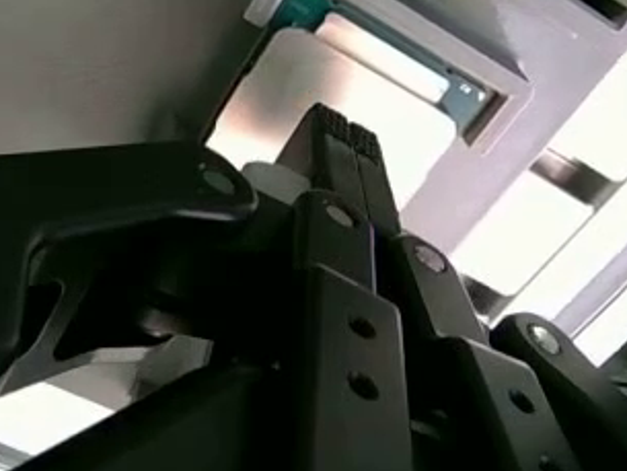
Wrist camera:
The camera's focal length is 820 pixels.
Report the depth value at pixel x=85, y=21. 0.163 m from the camera.
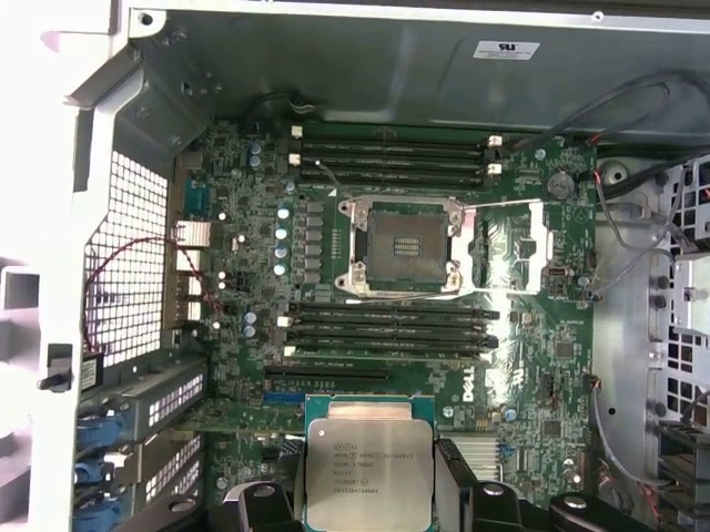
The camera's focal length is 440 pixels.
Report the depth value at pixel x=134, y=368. 0.251 m from the camera.
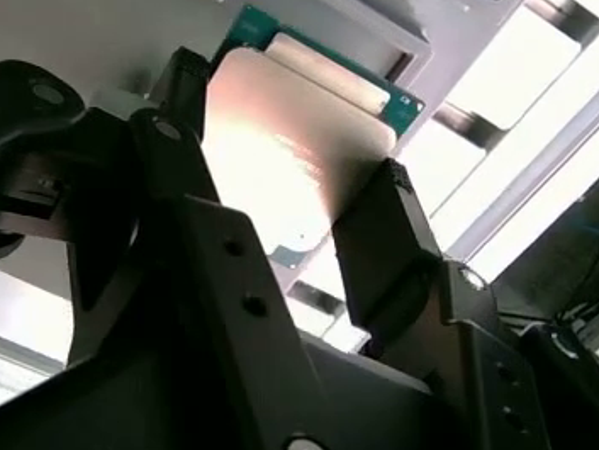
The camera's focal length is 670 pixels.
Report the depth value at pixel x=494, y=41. 0.192 m from the camera.
